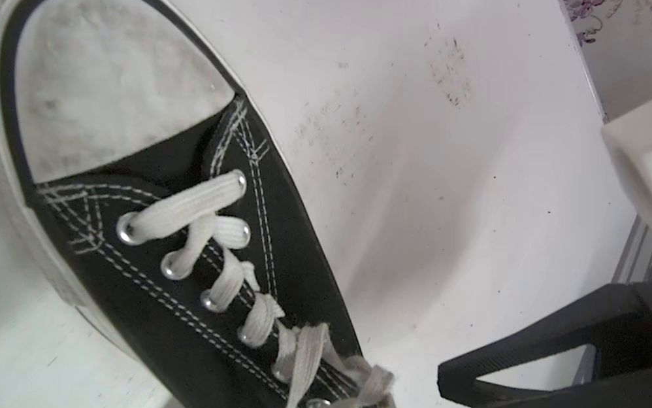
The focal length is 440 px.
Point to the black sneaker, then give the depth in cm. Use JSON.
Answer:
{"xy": [166, 285], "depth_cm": 13.0}

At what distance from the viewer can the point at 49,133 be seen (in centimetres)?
11.3

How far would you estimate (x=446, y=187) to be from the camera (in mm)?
272

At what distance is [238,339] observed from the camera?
14.2 cm

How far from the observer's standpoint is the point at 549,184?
0.348m

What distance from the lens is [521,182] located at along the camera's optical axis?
1.063 feet

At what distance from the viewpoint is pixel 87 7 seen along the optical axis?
0.403 ft

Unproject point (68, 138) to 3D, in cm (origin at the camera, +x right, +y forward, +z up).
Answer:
(-6.8, 11.5, 1.6)

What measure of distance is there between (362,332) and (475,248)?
106 millimetres

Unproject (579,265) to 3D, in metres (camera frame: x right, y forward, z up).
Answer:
(0.210, 0.369, -0.049)

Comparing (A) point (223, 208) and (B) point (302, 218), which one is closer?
(A) point (223, 208)

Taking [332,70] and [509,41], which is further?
[509,41]

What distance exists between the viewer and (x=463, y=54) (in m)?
0.293

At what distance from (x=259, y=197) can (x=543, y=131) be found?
10.82 inches

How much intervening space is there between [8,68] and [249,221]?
77 millimetres

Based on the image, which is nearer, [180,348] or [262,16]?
[180,348]

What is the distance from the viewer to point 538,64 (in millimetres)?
351

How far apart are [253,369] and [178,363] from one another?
25mm
